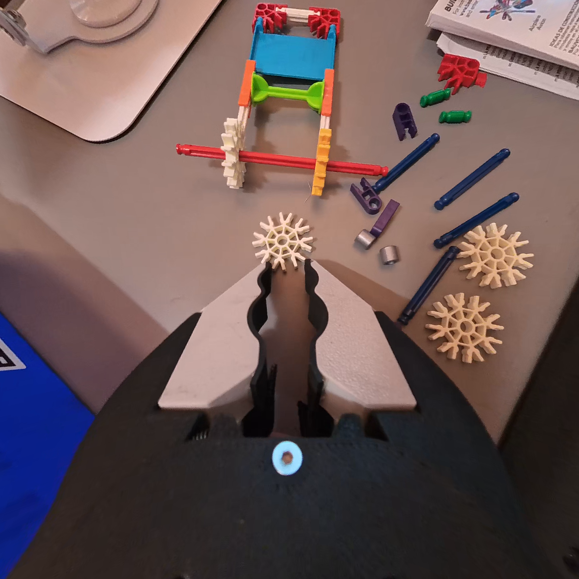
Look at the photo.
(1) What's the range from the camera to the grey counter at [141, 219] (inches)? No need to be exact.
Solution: 7
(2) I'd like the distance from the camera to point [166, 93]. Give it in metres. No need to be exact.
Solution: 0.19
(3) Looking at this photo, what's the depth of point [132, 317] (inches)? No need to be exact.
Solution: 6
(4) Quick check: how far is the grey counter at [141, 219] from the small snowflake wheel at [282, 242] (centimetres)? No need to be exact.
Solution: 10
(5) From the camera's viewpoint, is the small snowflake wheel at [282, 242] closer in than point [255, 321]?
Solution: no
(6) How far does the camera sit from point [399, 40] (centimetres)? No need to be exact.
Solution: 18
